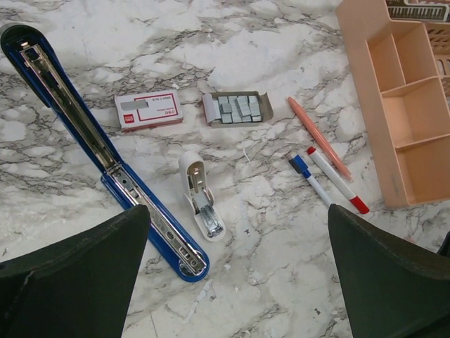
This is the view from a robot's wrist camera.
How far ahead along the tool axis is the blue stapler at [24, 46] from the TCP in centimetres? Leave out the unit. 11.5
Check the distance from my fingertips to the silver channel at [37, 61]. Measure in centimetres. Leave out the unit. 18.3
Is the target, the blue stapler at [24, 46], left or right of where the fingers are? left
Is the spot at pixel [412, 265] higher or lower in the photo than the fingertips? lower
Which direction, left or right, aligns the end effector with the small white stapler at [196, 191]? left
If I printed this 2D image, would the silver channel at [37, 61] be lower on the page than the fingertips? no
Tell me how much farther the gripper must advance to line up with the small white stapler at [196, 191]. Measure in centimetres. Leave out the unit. 11.4
